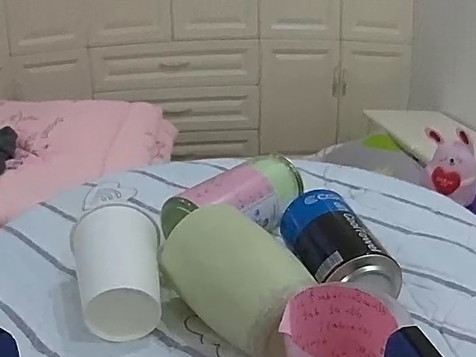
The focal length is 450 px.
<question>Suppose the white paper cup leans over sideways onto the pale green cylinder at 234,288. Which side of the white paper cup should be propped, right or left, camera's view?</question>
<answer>Right.</answer>
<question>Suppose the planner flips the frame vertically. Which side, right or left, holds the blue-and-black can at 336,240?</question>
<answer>Right.</answer>
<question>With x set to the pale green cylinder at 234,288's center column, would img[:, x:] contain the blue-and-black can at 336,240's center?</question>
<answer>Yes.</answer>
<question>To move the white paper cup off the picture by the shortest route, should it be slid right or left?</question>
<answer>Left.</answer>
